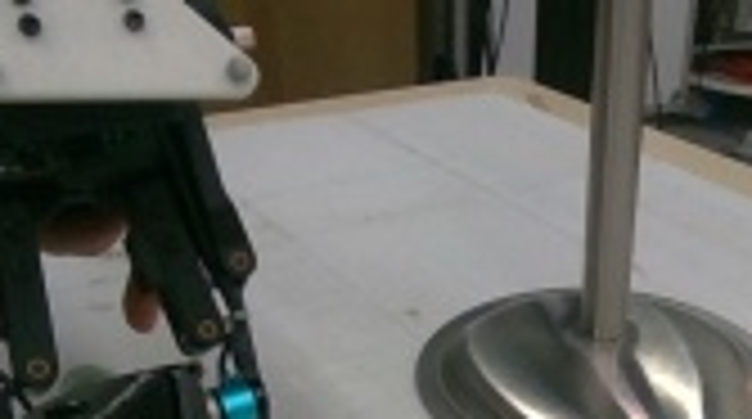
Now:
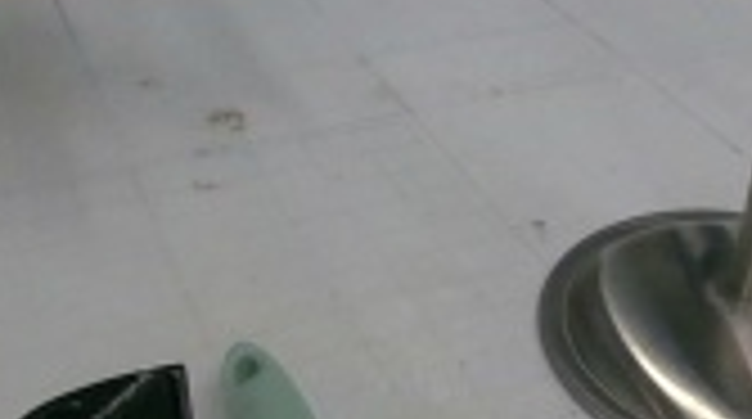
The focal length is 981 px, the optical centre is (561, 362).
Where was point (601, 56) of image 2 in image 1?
[462, 186]
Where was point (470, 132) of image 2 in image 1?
[347, 249]
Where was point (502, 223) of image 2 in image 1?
[379, 312]
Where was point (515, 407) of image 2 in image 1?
out of view
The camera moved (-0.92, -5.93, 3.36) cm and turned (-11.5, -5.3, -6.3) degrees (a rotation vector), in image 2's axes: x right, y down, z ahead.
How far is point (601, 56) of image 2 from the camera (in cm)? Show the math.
Match in image 1: (462, 186)
Lens distortion: small
With the camera's turn undone = (462, 186) rotated by (11.5, 5.3, 6.3) degrees = (582, -32)
Shift in y = -32 - 56 = -88 px
Pixels from centre = -32 - 362 = -394 px
Depth = (focal length * move down - pixels from centre * move ahead) / shift = (981 * (-5.93) - (-394) * 3.36) / (-88) = (-5817.33 - (-1323.84)) / (-88) = -4493.49 / (-88) = 51.1 cm
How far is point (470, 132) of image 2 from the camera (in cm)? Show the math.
Match in image 1: (347, 249)
Lens distortion: small
With the camera's turn undone = (347, 249) rotated by (11.5, 5.3, 6.3) degrees = (458, 27)
Shift in y = 27 - 132 = -105 px
Pixels from centre = 27 - 362 = -335 px
Depth = (focal length * move down - pixels from centre * move ahead) / shift = (981 * (-5.93) - (-335) * 3.36) / (-105) = (-5817.33 - (-1125.6)) / (-105) = -4691.73 / (-105) = 44.7 cm
